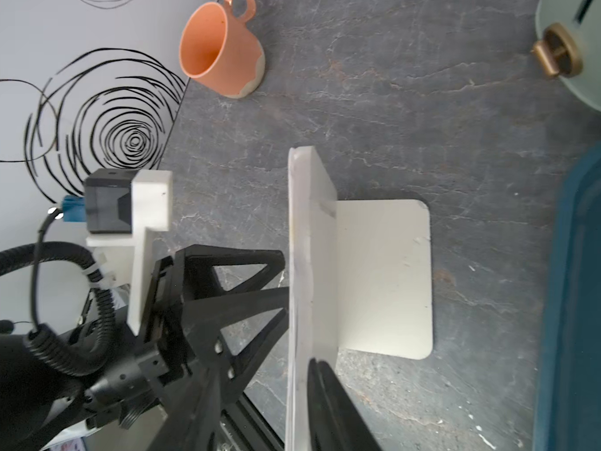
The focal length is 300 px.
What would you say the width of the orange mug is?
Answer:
0.104 m
